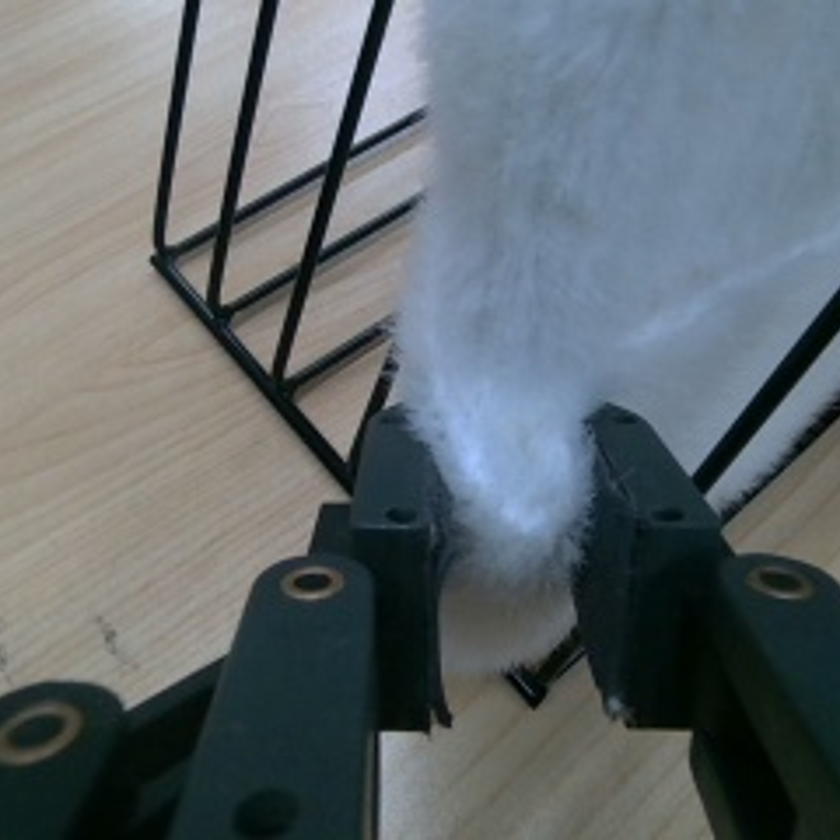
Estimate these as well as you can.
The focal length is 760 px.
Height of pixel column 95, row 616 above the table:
0.0 cm.
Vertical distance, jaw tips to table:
6.3 cm.
